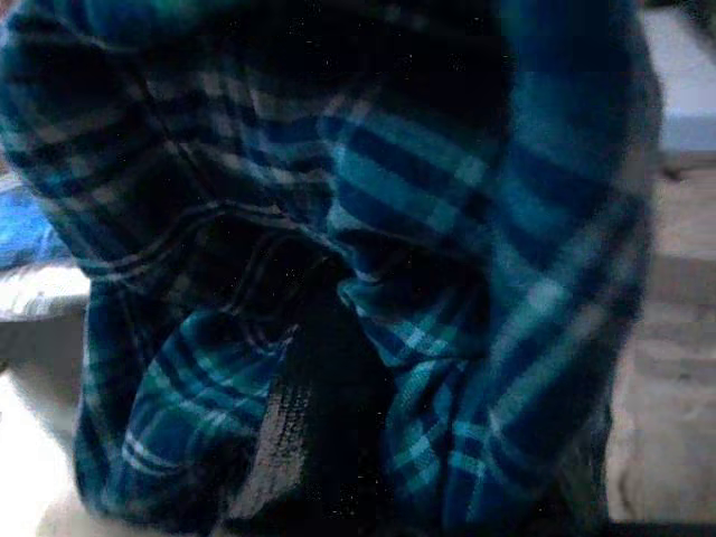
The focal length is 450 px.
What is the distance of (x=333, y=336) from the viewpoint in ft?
0.232

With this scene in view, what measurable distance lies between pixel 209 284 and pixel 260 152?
0.036 m

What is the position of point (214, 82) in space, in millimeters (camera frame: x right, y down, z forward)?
(-20, -26, 64)

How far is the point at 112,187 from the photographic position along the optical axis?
0.073 meters

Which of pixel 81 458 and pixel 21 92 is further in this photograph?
pixel 81 458

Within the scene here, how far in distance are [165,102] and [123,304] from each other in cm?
4.6

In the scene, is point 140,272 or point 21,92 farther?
point 140,272

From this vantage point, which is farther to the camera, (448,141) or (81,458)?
(81,458)

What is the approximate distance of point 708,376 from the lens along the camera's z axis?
1.024m

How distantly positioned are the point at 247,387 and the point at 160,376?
0.020 meters

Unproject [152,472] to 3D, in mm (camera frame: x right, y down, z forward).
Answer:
(-41, 42, 89)

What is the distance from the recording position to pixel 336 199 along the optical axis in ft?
0.202

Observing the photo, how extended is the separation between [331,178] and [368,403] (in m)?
0.032

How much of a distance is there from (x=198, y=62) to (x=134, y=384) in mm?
72

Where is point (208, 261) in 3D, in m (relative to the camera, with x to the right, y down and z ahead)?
(-0.030, 0.000, 0.091)

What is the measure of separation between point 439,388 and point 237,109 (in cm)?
4.9

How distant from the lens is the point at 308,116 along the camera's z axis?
2.39 inches

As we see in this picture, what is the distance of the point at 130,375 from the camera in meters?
0.099

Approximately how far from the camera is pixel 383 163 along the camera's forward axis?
0.187 feet

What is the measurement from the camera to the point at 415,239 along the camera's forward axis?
6.0 cm

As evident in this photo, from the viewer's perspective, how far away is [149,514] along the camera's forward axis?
9.3 centimetres
